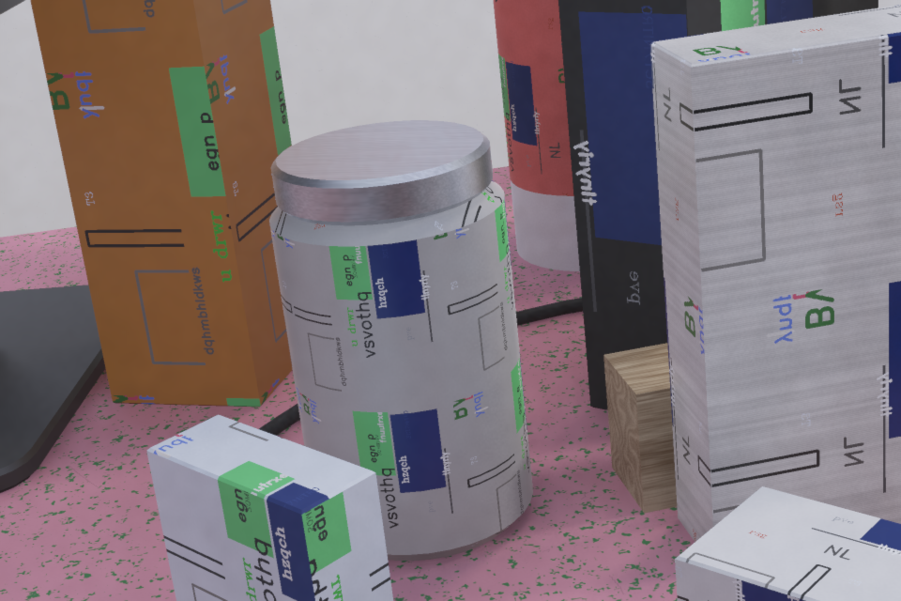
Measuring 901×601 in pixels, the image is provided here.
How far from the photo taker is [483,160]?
0.491 metres

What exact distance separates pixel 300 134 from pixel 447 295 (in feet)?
9.477

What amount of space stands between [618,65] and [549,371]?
0.514 feet

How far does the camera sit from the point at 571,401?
0.627 meters

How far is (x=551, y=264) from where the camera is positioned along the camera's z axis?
0.773m

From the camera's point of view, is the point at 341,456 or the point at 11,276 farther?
the point at 11,276

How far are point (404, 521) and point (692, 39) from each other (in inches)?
7.22

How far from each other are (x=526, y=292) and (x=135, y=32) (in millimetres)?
241

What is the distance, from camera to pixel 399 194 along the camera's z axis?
472mm

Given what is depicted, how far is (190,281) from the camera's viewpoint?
2.095 ft

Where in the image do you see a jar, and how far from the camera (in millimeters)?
(406, 325), 484 millimeters

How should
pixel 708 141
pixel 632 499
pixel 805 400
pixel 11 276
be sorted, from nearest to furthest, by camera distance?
pixel 708 141 < pixel 805 400 < pixel 632 499 < pixel 11 276

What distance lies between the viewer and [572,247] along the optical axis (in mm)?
763

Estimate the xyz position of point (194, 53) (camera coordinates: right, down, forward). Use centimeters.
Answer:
(-10.1, -9.7, 59.8)

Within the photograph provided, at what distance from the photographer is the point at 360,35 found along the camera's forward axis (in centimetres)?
333.9

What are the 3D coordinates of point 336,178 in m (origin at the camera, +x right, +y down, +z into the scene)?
(-0.036, -0.038, 0.475)

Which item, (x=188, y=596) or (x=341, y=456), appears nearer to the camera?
(x=188, y=596)

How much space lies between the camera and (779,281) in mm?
463
